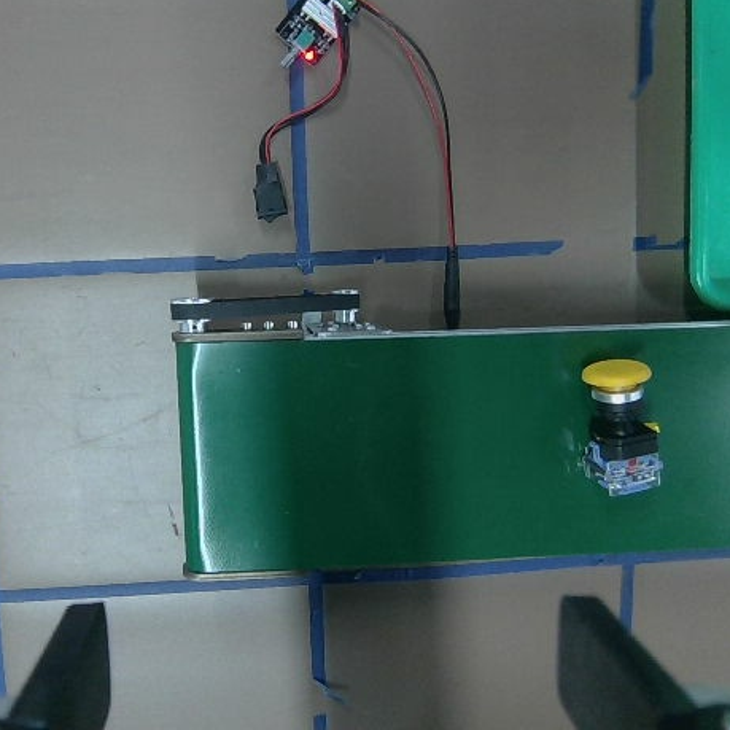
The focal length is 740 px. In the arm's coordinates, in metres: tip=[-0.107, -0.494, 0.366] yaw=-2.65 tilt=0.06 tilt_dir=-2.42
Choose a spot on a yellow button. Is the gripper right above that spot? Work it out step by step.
Yellow button: at (617, 376)
Where the gripper would land: (267, 395)
Error right in the image ≈ 0.218 m
Error up in the image ≈ 0.007 m
Image right, in the arm's axes = (cos(yaw), sin(yaw)) = (cos(-2.65), sin(-2.65)) = (-0.882, -0.472)
Image up, in the arm's axes = (-sin(yaw), cos(yaw)) = (0.472, -0.882)
Move = error right × image right + error up × image up = 0.218 × (-0.882, -0.472) + 0.007 × (0.472, -0.882) = (-0.189, -0.109) m
Target = tip + move = (-0.107, -0.494) + (-0.189, -0.109) = (-0.296, -0.603) m
Length of the move = √((-0.189)² + (-0.109)²) = 0.218 m
Lined up (within 0.02 m)? 0.218 ≥ 0.02, so no
